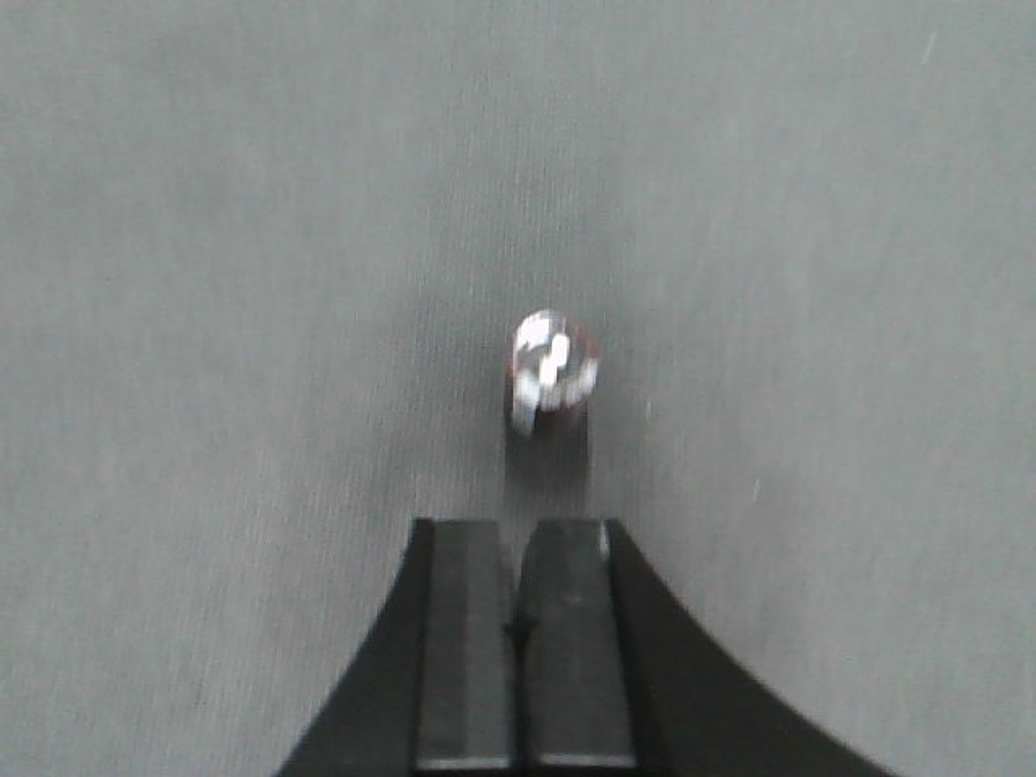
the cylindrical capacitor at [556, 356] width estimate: 0.03 m
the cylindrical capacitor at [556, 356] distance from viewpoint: 0.25 m
